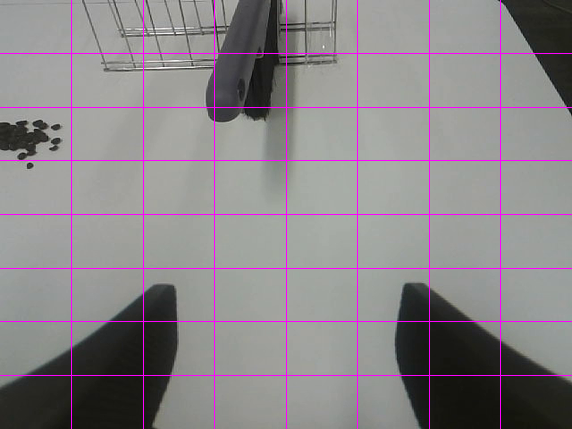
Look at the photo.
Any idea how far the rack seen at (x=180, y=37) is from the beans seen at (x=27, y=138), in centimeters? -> 24.0
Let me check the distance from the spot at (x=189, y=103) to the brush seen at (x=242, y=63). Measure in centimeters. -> 18.2
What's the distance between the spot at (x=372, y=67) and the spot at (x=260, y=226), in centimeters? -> 27.0
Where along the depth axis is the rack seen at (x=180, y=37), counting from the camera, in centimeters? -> 61.3
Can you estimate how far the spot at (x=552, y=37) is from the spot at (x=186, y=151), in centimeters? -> 191.0
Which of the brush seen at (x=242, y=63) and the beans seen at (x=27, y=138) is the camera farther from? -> beans
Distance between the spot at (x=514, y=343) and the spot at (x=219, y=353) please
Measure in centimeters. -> 21.9
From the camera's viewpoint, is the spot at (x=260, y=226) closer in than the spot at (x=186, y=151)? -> yep
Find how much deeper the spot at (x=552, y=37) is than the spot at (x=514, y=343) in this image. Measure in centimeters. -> 150.4
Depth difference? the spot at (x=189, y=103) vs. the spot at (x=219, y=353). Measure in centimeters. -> 18.7
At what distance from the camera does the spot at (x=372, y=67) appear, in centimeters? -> 55.4
